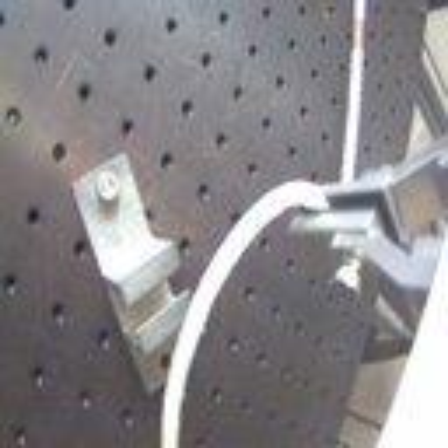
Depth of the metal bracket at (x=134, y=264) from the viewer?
6.0 inches

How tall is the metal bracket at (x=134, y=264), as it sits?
1.1 inches

